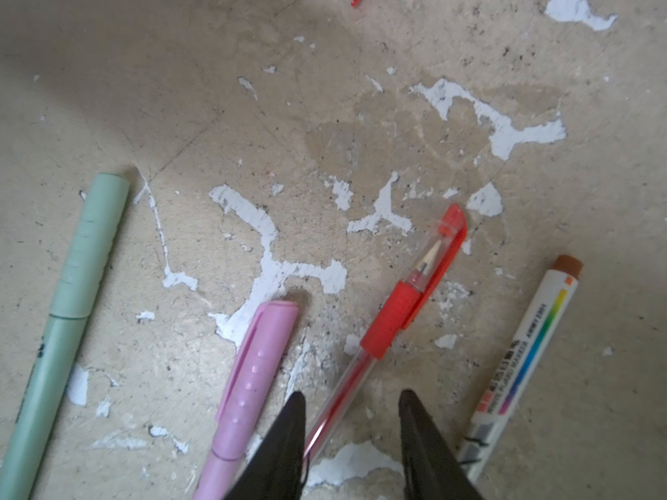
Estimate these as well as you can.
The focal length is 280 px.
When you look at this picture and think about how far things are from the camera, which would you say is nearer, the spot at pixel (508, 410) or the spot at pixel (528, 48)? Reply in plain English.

That would be the spot at pixel (508, 410).

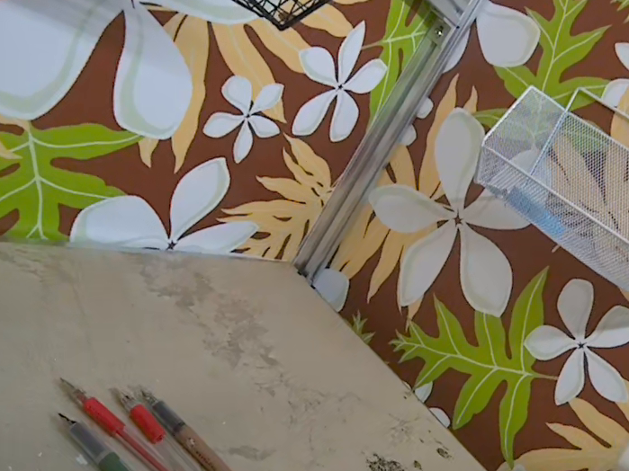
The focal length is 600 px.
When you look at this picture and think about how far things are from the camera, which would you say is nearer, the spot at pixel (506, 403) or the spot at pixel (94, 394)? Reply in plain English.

That would be the spot at pixel (94, 394).

